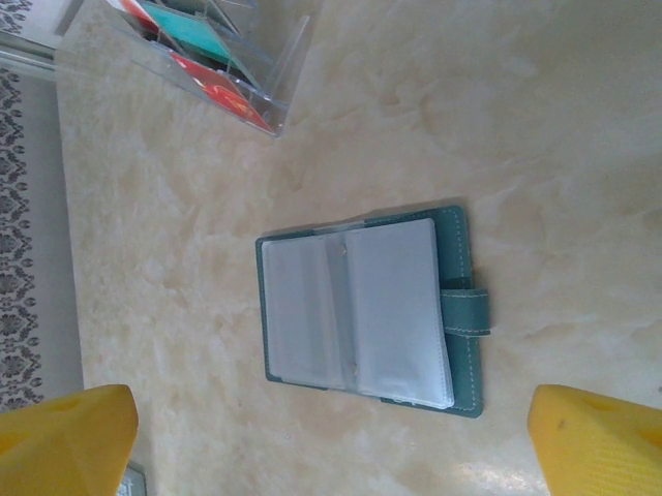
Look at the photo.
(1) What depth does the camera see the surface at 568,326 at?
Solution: about 17.2 cm
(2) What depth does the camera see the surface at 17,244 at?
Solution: about 60.5 cm
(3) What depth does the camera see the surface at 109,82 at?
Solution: about 48.8 cm
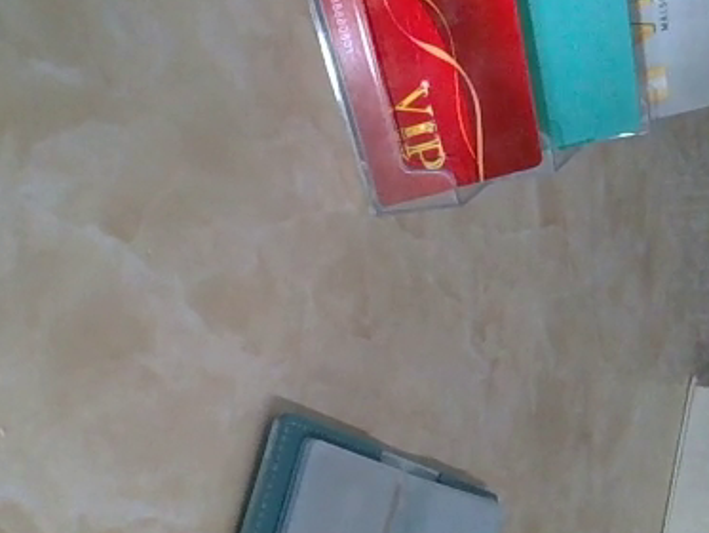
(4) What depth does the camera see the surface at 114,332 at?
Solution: about 18.1 cm
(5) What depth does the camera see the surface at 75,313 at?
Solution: about 17.2 cm
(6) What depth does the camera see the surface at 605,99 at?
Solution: about 25.8 cm
